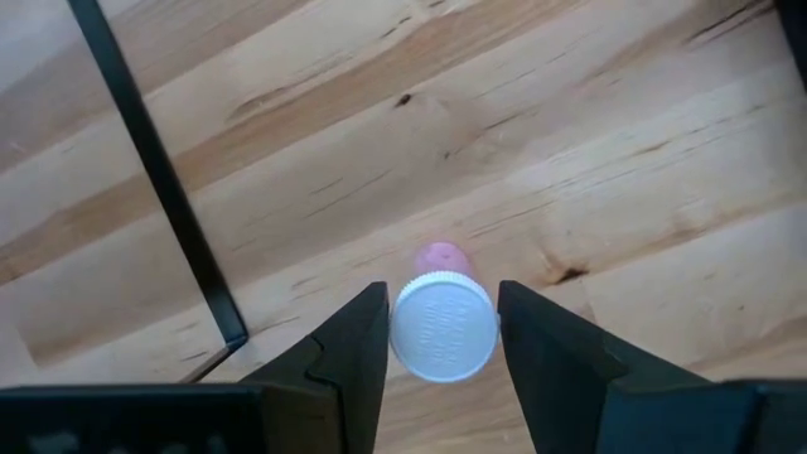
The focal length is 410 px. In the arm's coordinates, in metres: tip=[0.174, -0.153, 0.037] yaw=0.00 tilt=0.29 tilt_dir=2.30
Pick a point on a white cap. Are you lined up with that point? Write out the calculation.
White cap: pixel (441, 331)
Where the gripper would land: (451, 297)
Gap right in the image ~ -0.001 m
Gap up in the image ~ -0.005 m
Image right, in the arm's axes = (cos(yaw), sin(yaw)) = (cos(0.00), sin(0.00)) = (1.000, 0.000)
Image up, in the arm's axes = (-sin(yaw), cos(yaw)) = (0.000, 1.000)
Move = gap right * image right + gap up * image up = -0.001 * (1.000, 0.000) + (-0.005) * (0.000, 1.000) = (-0.001, -0.005) m
Target = tip + move = (0.174, -0.153) + (-0.001, -0.005) = (0.173, -0.158) m
Length of the move = sqrt((-0.001)**2 + (-0.005)**2) = 0.005 m
Lined up (within 0.02 m)? 0.005 < 0.02, so yes
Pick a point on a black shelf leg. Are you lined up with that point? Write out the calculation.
Black shelf leg: pixel (164, 189)
Where the gripper would land: (451, 297)
Gap right in the image ~ -0.129 m
Gap up in the image ~ 0.024 m
Image right, in the arm's axes = (cos(yaw), sin(yaw)) = (cos(0.00), sin(0.00)) = (1.000, 0.000)
Image up, in the arm's axes = (-sin(yaw), cos(yaw)) = (0.000, 1.000)
Move = gap right * image right + gap up * image up = -0.129 * (1.000, 0.000) + 0.024 * (0.000, 1.000) = (-0.129, 0.024) m
Target = tip + move = (0.174, -0.153) + (-0.129, 0.024) = (0.045, -0.129) m
Length of the move = sqrt((-0.129)**2 + 0.024**2) = 0.131 m
Lined up (within 0.02 m)? 0.131 >= 0.02, so no
